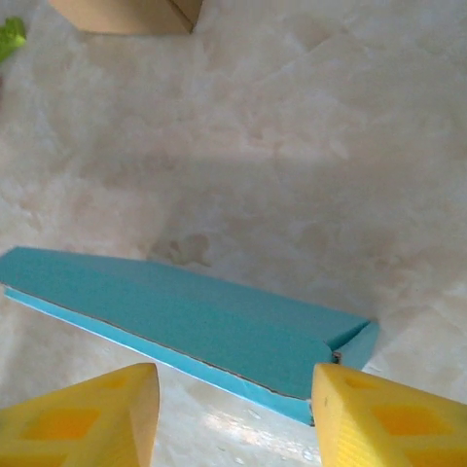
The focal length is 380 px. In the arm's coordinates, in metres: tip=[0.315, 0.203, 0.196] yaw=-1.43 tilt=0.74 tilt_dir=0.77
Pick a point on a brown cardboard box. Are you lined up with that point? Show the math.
Brown cardboard box: at (104, 17)
Spot straight below the gripper: (310, 346)
Gap right in the image ≈ -0.217 m
Gap up in the image ≈ 0.277 m
Image right, in the arm's axes = (cos(yaw), sin(yaw)) = (cos(-1.43), sin(-1.43)) = (0.140, -0.990)
Image up, in the arm's axes = (-sin(yaw), cos(yaw)) = (0.990, 0.140)
Move = gap right * image right + gap up * image up = -0.217 * (0.140, -0.990) + 0.277 * (0.990, 0.140) = (0.244, 0.254) m
Target = tip + move = (0.315, 0.203) + (0.244, 0.254) = (0.559, 0.457) m
Length of the move = sqrt(0.244^2 + 0.254^2) = 0.352 m
Lined up (within 0.02 m)? 0.352 >= 0.02, so no
